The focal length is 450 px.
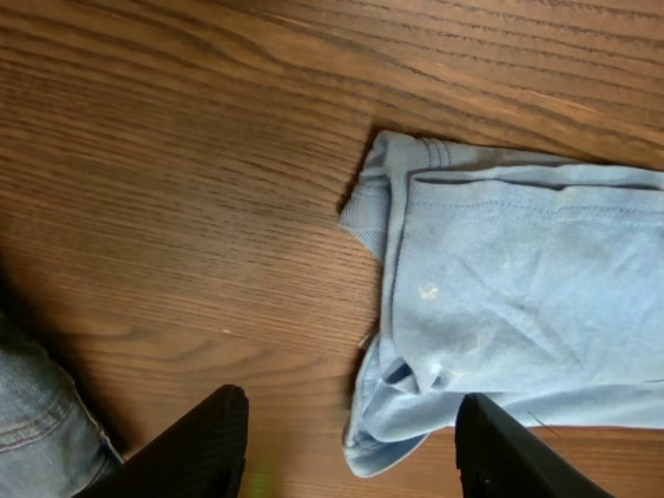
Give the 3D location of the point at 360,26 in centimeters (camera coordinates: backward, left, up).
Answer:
(-16.1, -1.0, 8.0)

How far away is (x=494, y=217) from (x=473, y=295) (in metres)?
0.05

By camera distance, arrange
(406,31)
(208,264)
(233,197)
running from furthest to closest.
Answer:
1. (208,264)
2. (233,197)
3. (406,31)

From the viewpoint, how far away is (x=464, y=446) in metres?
0.09

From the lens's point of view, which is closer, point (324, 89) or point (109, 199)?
point (324, 89)

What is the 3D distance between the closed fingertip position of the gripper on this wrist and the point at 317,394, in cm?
18.3

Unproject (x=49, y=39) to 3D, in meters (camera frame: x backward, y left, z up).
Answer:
(-0.165, 0.101, 0.075)

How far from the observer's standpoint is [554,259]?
212mm

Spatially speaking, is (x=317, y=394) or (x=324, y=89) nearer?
(x=324, y=89)

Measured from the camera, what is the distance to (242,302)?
23.0cm

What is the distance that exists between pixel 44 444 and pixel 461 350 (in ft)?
0.70

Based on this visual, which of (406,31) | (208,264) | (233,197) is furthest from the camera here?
(208,264)

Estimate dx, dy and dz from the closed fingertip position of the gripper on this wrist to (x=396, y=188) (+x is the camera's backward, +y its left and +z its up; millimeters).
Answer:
(-99, -24, 60)

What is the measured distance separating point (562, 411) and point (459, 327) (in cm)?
10.2

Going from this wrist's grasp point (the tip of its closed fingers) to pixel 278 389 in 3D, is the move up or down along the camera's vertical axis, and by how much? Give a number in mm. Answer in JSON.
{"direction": "down", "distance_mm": 49}

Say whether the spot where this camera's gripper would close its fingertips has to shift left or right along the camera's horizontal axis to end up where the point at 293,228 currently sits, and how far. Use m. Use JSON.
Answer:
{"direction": "left", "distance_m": 0.021}

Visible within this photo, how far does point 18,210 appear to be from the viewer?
0.20m

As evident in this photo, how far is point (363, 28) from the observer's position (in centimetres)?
16.1

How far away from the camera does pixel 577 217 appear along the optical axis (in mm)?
201

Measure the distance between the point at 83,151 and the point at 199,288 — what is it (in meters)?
0.08

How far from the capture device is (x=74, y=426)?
236mm

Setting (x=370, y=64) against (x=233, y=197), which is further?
(x=233, y=197)

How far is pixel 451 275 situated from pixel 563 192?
0.208 ft

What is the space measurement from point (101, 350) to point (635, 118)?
0.924 ft

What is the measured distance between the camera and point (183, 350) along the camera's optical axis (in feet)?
0.82

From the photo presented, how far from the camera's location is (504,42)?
16.2 centimetres

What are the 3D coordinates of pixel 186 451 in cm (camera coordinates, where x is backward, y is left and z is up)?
(-6.5, 2.1, -2.9)
